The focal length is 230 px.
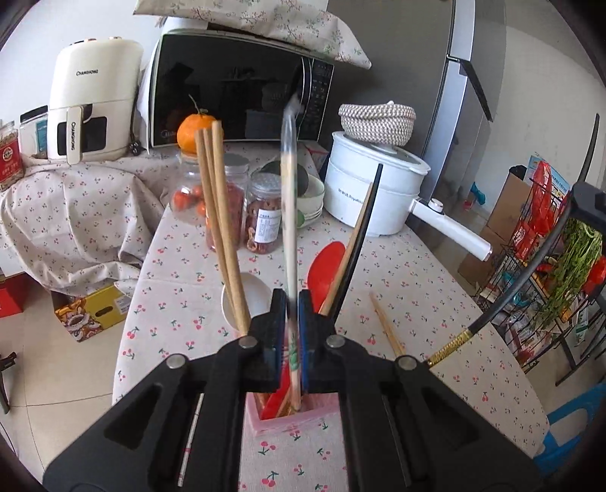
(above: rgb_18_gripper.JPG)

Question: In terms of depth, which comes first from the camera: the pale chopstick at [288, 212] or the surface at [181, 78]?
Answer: pale chopstick at [288, 212]

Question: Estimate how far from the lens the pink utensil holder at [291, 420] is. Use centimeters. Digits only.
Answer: 10.6

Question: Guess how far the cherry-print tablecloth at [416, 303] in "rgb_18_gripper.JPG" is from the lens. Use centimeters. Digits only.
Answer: 34.4

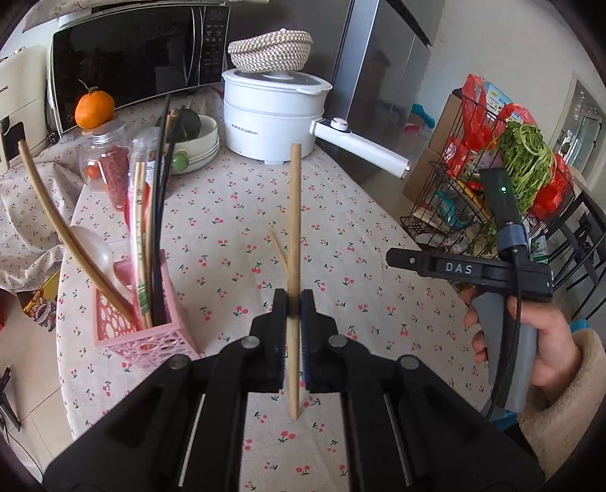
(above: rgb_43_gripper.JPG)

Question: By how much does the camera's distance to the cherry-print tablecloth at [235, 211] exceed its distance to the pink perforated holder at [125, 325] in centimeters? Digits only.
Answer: 19.7

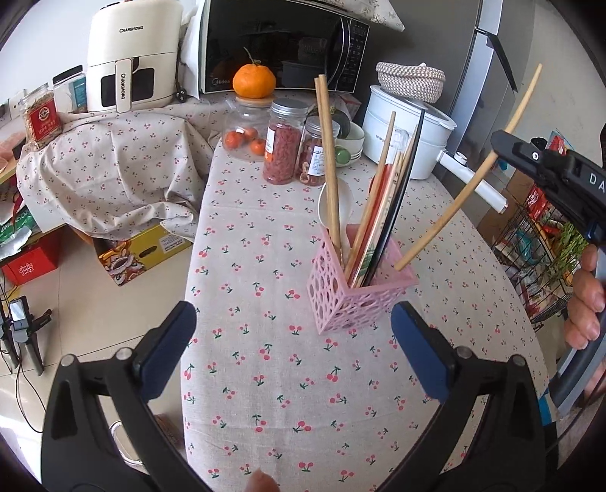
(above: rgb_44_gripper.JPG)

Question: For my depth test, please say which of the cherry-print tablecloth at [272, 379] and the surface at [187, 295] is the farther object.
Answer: surface at [187, 295]

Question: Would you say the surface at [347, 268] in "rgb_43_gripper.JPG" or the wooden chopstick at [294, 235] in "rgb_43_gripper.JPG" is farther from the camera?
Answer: surface at [347, 268] in "rgb_43_gripper.JPG"

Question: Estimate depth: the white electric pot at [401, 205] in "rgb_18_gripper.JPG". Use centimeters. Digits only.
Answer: 43.9

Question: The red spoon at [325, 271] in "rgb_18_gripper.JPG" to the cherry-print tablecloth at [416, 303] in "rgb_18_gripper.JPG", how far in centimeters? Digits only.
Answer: 27.1

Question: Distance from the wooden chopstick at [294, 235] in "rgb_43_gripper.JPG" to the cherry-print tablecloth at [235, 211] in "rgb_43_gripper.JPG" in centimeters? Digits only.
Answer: 25.3

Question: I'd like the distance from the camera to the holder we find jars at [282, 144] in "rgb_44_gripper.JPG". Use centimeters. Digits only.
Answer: 35.1

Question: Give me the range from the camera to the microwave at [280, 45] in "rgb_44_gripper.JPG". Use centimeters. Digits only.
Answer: 39.9

